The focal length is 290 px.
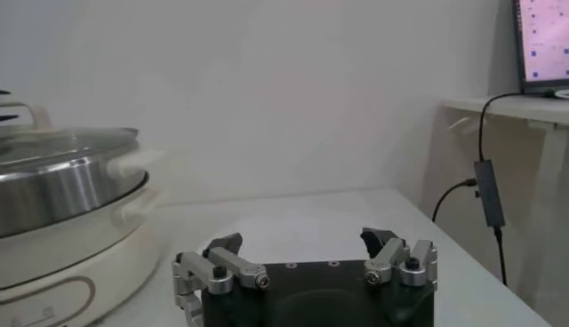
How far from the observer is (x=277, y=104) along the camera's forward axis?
2.289ft

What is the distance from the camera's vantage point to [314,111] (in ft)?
2.324

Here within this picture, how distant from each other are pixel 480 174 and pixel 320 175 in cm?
34.9

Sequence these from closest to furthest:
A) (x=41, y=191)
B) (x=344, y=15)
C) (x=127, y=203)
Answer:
(x=41, y=191) → (x=127, y=203) → (x=344, y=15)

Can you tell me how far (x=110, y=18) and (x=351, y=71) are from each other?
54.2 cm

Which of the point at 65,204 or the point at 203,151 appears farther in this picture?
the point at 203,151

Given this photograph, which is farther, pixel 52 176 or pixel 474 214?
pixel 474 214

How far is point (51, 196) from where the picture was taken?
320mm

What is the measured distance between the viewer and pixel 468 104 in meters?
0.620

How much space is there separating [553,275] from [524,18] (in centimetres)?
56.1

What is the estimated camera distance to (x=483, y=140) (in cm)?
68.3

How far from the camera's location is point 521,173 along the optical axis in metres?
0.648

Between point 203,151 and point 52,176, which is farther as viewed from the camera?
point 203,151

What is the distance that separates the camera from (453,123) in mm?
715

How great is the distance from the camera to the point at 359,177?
0.766m

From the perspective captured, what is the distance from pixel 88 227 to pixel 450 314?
45.8 centimetres

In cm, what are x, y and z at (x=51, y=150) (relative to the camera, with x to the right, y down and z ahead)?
(-27.4, -2.1, 33.7)

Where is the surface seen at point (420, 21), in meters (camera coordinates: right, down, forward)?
(0.305, -0.336, 0.663)

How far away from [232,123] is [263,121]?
75 millimetres

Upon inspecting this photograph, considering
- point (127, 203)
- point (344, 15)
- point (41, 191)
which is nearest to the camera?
point (41, 191)

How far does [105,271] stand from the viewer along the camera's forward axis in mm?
376

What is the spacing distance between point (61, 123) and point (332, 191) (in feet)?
2.204

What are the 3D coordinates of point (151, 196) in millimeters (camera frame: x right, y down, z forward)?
(-198, 41, 427)
